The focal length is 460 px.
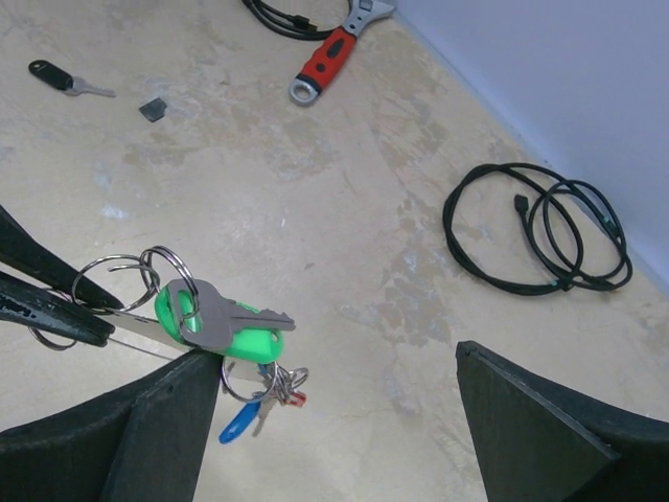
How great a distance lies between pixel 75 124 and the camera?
0.463 meters

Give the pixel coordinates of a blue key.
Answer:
(232, 424)

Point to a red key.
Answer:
(296, 397)

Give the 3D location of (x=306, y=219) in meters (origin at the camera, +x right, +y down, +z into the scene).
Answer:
(-0.029, -0.033, 0.475)

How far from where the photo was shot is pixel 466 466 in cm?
40.6

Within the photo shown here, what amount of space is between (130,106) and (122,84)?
0.030 meters

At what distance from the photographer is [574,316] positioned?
0.497m

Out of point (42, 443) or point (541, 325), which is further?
point (541, 325)

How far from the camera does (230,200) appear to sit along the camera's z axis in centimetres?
46.5

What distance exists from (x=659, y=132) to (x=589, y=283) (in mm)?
183

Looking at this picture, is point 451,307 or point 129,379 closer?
point 129,379

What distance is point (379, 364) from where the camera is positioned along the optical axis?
1.405ft

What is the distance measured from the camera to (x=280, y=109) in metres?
0.526

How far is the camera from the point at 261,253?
1.474ft

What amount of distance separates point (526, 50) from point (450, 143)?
14.9cm

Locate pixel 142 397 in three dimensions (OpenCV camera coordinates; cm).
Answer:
(-3.9, 3.0, 9.2)

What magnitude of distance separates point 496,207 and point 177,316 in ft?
1.557

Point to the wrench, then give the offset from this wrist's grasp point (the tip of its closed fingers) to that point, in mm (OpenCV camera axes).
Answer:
[332,53], offset (-3, -270, 412)

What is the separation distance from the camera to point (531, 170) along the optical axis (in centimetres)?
56.9

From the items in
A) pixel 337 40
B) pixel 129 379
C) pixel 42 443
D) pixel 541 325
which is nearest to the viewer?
pixel 42 443

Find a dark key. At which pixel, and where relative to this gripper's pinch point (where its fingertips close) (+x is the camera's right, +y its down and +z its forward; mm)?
(51, 73), offset (-295, -212, 327)

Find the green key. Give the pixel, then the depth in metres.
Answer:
[231,327], 0.140 metres
